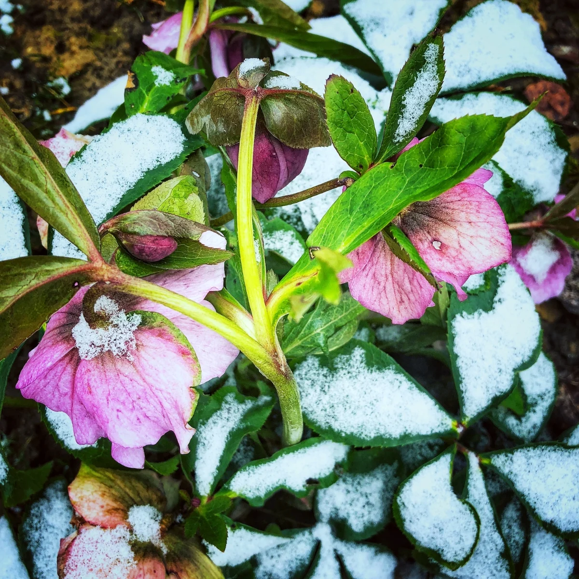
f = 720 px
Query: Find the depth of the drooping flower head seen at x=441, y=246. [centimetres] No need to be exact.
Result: 24cm
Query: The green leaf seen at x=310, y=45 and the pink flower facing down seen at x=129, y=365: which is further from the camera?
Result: the green leaf
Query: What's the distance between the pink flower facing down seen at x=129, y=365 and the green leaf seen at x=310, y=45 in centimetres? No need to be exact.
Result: 18cm
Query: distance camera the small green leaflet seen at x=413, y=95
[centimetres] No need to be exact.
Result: 23cm
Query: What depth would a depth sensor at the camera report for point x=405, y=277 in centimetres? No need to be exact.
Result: 25cm
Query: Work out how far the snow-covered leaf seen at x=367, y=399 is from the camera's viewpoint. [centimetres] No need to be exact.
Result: 32cm
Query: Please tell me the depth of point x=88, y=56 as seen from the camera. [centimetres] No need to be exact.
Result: 44cm
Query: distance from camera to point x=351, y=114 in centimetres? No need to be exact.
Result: 23cm
